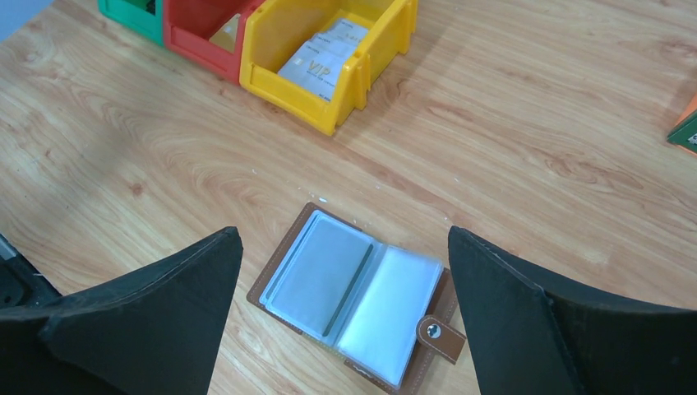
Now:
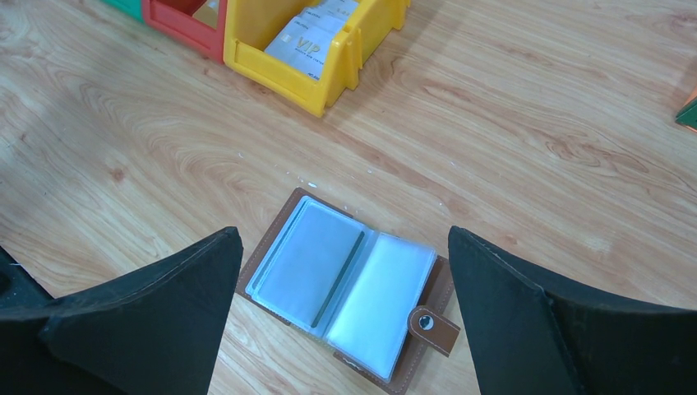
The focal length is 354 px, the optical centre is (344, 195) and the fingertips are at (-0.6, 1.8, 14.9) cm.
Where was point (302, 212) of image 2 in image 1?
[314, 226]
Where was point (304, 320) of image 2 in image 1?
[316, 329]
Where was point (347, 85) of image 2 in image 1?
[355, 106]
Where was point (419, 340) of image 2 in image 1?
[427, 348]
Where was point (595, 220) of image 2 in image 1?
[593, 234]
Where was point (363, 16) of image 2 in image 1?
[372, 43]
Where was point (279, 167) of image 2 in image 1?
[290, 183]
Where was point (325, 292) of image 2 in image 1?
[335, 302]
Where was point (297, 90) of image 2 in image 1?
[309, 110]
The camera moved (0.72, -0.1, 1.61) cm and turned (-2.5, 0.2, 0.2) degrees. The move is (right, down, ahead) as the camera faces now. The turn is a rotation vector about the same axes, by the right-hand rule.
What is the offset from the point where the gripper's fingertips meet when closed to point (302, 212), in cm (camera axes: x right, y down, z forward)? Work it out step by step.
Match in image 1: (314, 226)
Lens distortion: small, but the parallax is too slight for a reliable depth
Depth by eye: about 30.1 cm
Right of the camera = (x - centre x) * depth / focal length = (302 - 344) * 30.1 / 354 = -3.6 cm
Down from the camera = (y - centre y) * depth / focal length = (212 - 195) * 30.1 / 354 = 1.4 cm
Offset = (right, down, depth) - fingertips = (-3.6, 1.4, 30.1) - (-0.6, 1.8, 14.9) = (-3.0, -0.4, 15.2) cm
Is that point where the fingertips would close? no
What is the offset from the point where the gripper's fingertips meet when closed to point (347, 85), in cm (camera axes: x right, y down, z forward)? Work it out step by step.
Match in image 1: (355, 106)
Lens distortion: small
Corrected for the turn = (355, 106) rotated by (2.5, -0.2, -0.2) degrees = (354, 89)
Parallax in x = 354 - 347 = 7 px, too small to triangulate
Depth by eye: about 35.0 cm
Right of the camera = (x - centre x) * depth / focal length = (347 - 344) * 35.0 / 354 = 0.3 cm
Down from the camera = (y - centre y) * depth / focal length = (85 - 195) * 35.0 / 354 = -10.9 cm
Offset = (right, down, depth) - fingertips = (0.3, -10.9, 35.0) - (-0.6, 1.8, 14.9) = (0.9, -12.7, 20.1) cm
Is that point where the fingertips would close? no
